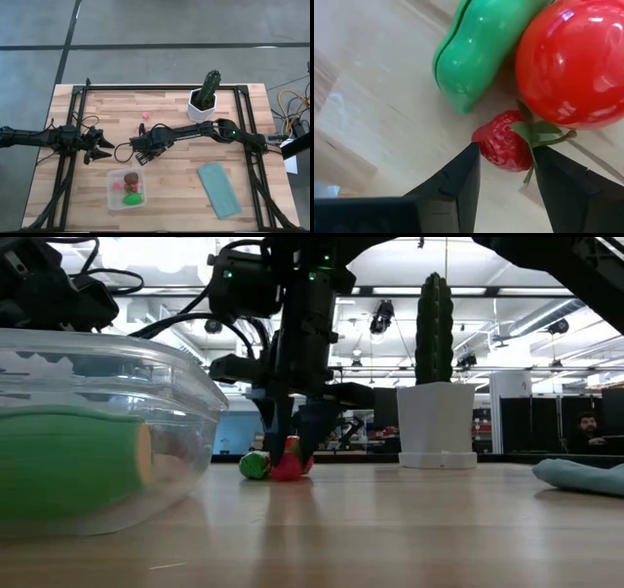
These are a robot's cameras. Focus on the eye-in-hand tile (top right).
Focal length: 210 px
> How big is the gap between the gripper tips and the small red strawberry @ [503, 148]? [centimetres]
0.7
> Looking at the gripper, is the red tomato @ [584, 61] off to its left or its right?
right
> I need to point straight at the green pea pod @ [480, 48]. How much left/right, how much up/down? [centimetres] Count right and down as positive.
-1.6, -5.2
